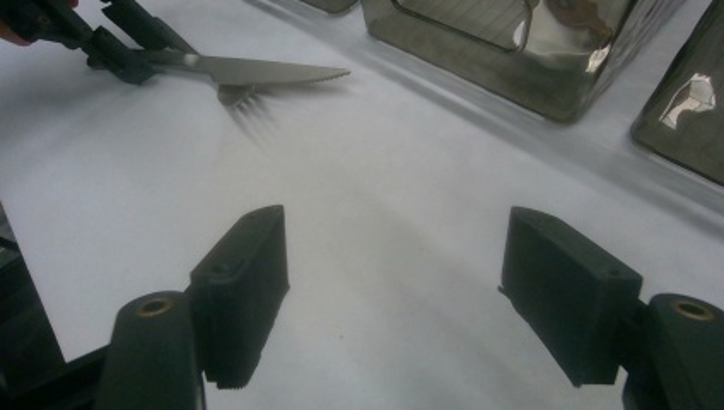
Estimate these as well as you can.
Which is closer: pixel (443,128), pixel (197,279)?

pixel (197,279)

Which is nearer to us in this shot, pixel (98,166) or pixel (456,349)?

pixel (456,349)

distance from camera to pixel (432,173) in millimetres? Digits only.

192

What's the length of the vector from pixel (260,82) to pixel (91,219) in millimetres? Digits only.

131

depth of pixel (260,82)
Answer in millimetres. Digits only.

239

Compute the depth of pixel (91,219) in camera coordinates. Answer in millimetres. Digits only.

220

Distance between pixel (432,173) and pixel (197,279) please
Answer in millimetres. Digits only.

145

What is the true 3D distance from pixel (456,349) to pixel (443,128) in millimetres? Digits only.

115

